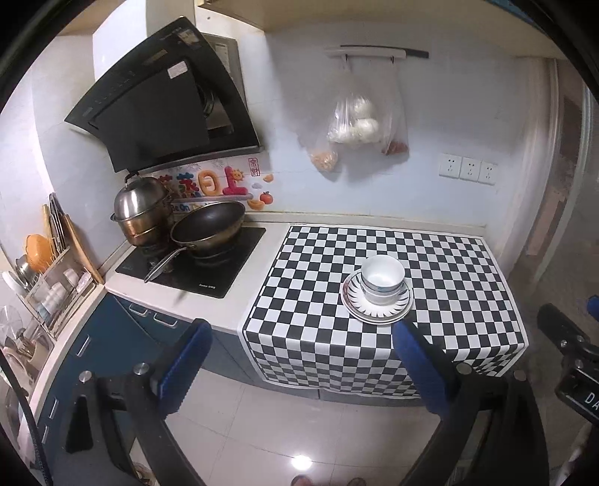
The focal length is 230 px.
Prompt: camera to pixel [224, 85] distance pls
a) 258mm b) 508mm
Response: b) 508mm

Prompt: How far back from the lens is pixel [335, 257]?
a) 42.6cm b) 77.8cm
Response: b) 77.8cm

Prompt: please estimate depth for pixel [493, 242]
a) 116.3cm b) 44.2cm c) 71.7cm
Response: c) 71.7cm

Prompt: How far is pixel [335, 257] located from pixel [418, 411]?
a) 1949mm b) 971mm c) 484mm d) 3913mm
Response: b) 971mm

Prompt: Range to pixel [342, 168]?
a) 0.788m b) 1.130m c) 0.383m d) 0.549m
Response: a) 0.788m

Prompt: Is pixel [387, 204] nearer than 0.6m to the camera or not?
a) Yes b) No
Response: b) No

